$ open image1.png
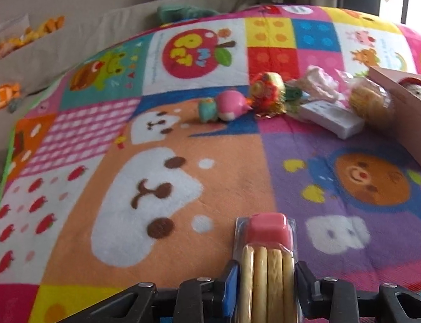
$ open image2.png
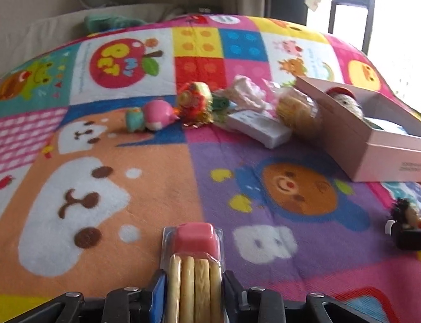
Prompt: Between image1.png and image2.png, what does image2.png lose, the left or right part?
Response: left

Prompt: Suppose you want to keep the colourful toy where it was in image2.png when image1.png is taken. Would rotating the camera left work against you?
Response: yes

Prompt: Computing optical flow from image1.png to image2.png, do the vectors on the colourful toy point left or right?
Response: left

